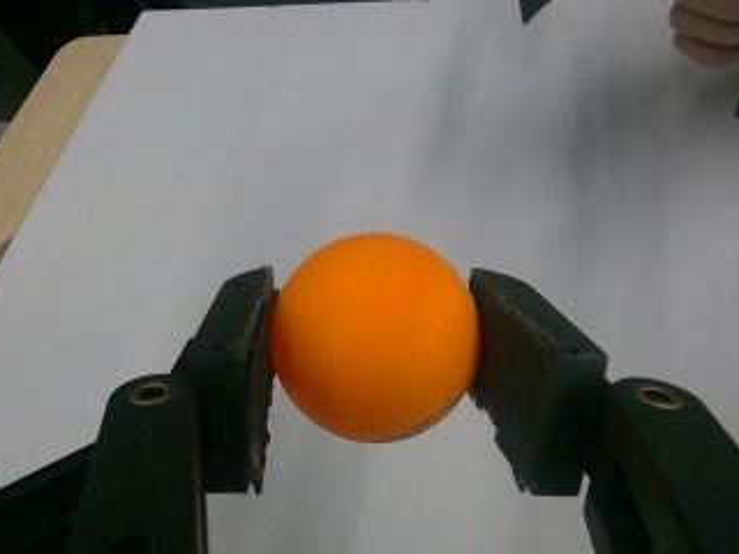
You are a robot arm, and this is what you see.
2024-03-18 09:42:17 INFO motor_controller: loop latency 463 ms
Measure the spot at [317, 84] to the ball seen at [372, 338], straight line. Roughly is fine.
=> around 32 centimeters
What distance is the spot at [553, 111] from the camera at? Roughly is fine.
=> around 32 centimeters
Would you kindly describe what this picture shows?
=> A dark two-jawed gripper is holding a smooth orange ball above a white surface, with part of a hand visible in the top right corner.
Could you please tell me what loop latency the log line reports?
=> The log line reports a loop latency of 463 ms.
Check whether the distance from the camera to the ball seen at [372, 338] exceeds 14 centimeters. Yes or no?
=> no
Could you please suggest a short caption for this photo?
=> Orange ball held in a gripper
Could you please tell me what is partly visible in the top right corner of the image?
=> It is part of a hand, with its fingers curled.
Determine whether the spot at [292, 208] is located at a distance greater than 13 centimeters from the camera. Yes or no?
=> yes
